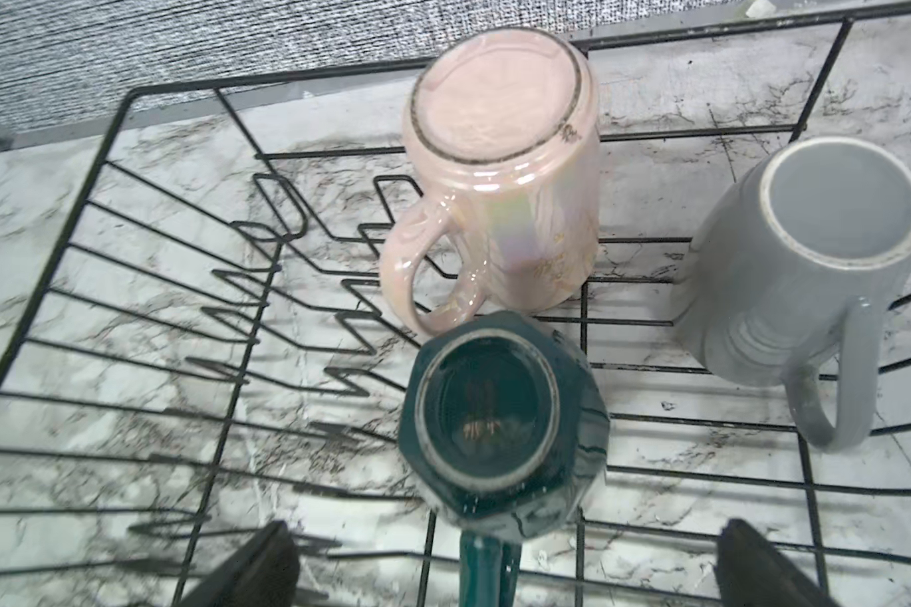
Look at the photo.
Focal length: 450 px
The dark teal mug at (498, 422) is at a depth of 138 mm.
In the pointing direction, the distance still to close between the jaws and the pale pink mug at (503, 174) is 108 mm.
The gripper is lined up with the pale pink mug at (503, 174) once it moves 2 mm to the right and 50 mm up.
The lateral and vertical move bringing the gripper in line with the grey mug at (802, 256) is 103 mm to the right and 31 mm up.
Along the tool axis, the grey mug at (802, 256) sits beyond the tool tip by 77 mm.
